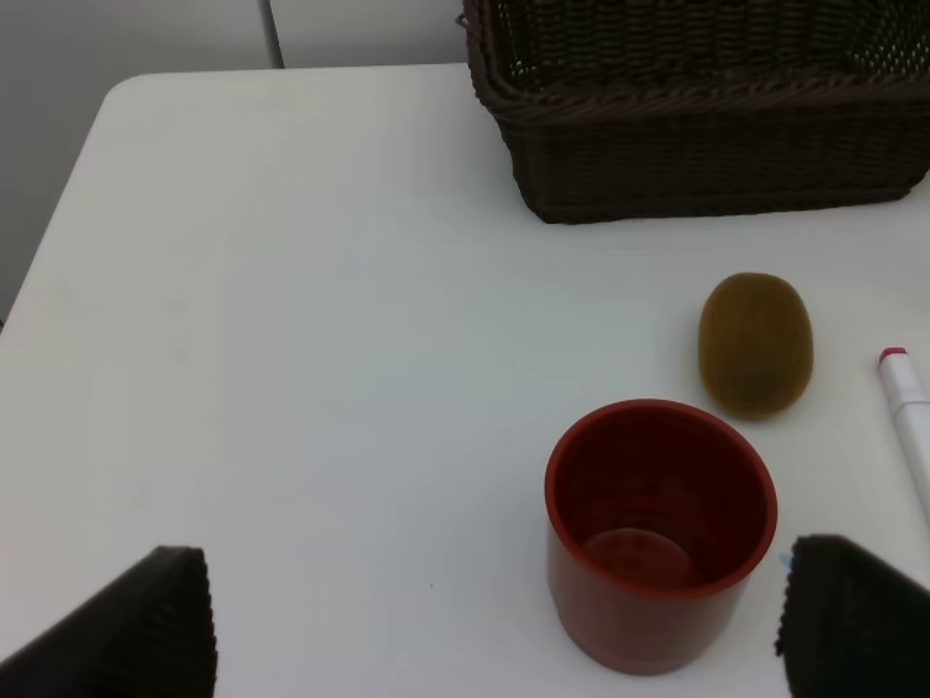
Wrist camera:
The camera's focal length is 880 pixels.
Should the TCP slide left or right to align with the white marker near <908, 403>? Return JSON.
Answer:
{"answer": "right"}
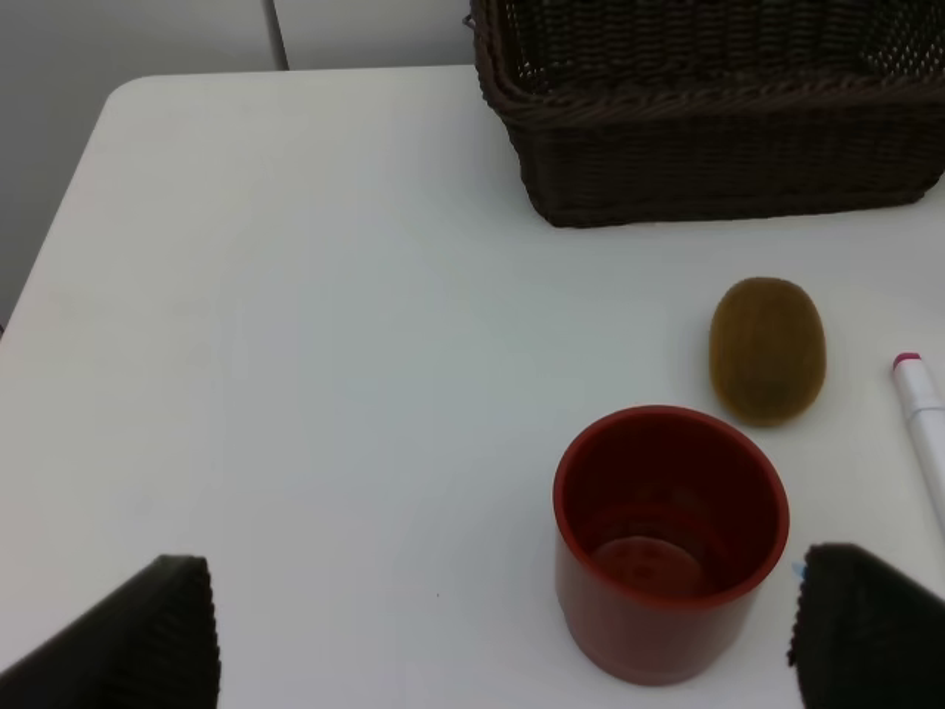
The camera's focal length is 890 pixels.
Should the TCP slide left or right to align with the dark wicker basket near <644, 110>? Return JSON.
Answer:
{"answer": "right"}
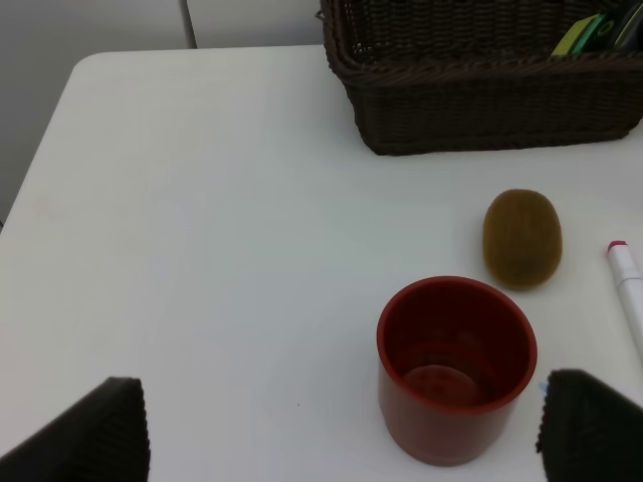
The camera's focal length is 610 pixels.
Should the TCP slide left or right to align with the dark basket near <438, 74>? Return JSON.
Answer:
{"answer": "right"}
